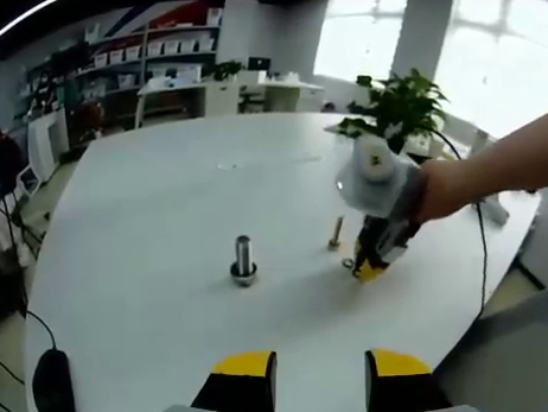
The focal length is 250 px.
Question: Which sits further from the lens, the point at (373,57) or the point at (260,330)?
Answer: The point at (373,57)

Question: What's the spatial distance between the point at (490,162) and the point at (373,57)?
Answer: Approx. 354.0 cm

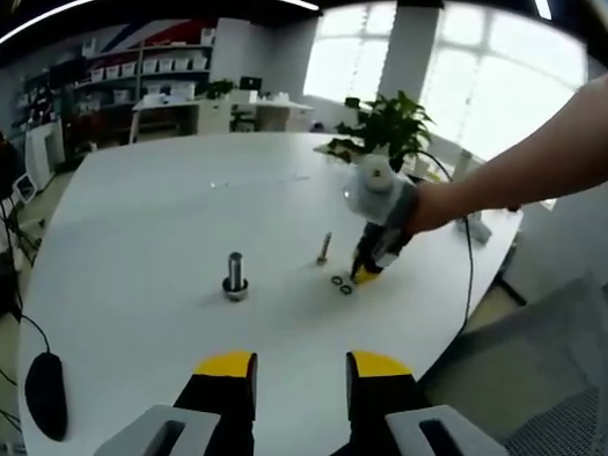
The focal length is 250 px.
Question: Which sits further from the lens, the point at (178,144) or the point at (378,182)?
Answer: The point at (178,144)

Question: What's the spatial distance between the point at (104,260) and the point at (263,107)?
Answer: Approx. 392.8 cm

